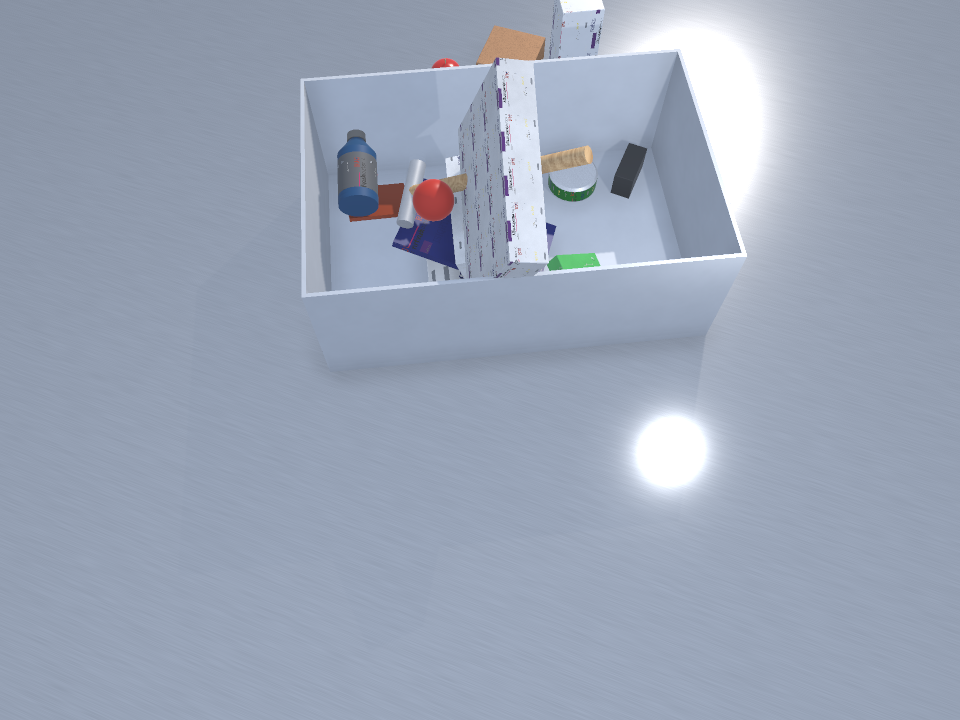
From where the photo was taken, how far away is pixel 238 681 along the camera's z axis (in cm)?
102.0

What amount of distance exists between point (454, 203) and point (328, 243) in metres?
0.24

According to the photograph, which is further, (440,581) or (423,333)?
(423,333)

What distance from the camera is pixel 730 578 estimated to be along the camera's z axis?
3.542 ft

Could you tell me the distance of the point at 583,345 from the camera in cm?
124.0

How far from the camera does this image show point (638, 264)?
1.05 meters

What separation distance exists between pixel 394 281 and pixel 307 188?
229mm

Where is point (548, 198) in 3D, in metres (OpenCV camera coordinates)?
(0.121, -0.284, 1.379)

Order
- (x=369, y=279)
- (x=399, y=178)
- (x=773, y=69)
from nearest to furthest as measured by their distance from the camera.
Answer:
1. (x=369, y=279)
2. (x=399, y=178)
3. (x=773, y=69)

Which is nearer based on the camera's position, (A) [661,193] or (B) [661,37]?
(A) [661,193]

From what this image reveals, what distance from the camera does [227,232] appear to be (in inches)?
53.11

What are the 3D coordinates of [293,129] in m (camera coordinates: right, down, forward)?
(-0.347, -0.429, 1.457)

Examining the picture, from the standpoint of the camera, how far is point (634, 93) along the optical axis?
130.9 cm

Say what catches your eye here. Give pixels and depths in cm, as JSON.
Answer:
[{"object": "can", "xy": [573, 182], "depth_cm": 135.0}]

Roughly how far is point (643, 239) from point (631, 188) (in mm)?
94

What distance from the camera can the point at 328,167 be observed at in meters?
1.39

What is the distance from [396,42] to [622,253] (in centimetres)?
65.4

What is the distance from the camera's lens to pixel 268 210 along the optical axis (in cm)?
137.1
